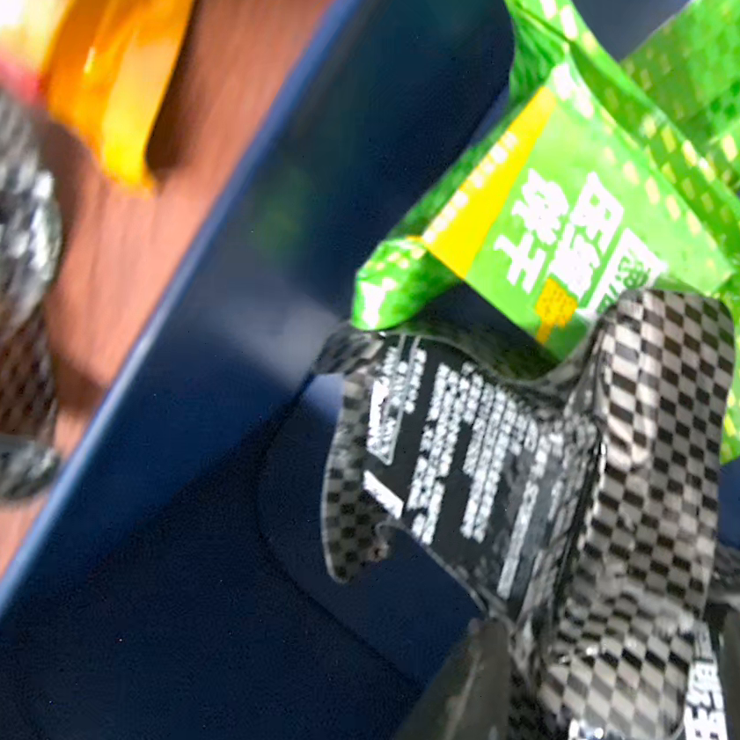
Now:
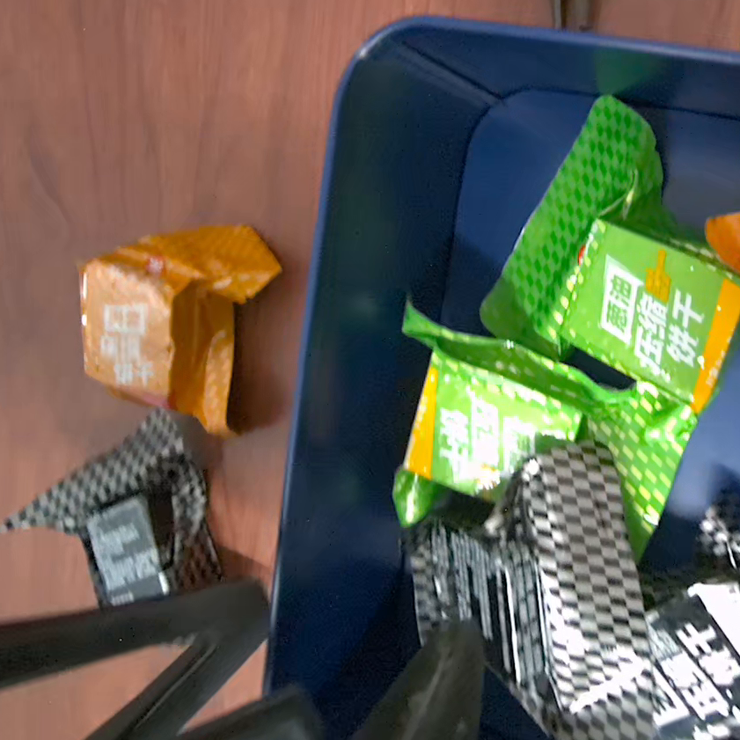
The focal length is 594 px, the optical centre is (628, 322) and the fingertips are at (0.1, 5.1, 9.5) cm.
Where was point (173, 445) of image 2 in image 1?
[16, 164]
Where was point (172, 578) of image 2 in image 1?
out of view
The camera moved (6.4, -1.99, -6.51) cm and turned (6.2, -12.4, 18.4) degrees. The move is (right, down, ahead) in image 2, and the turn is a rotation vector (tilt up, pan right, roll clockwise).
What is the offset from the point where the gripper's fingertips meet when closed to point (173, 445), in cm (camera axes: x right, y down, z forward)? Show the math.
In image 1: (16, 164)
Lens distortion: small
With the camera's turn undone = (16, 164) rotated by (-6.2, 12.4, -18.4) degrees = (231, 398)
Shift in x = 231 - 173 = 58 px
Pixels from centre = 231 - 628 = -397 px
Depth = (focal length * move right - pixels from centre * move ahead) / shift = (594 * 6.4 - (-397) * (-6.51)) / 58 = (3801.6 - 2584.47) / 58 = 1217.13 / 58 = 21.0 cm
Right of the camera: about -16.1 cm
Down from the camera: about 4.1 cm
Offset = (right, down, depth) - fingertips = (-16.1, 4.1, 21.0) - (0.1, 5.1, 9.5) = (-16.2, -1.0, 11.5) cm
Is that point where the fingertips would close? no
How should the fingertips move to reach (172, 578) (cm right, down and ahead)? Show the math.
In image 1: out of view, so can't triangulate
Depth: about 20.3 cm
Right of the camera: about -15.6 cm
Down from the camera: about 8.2 cm
Offset = (right, down, depth) - fingertips = (-15.6, 8.2, 20.3) - (0.1, 5.1, 9.5) = (-15.7, 3.1, 10.8) cm
Is that point where the fingertips would close? no
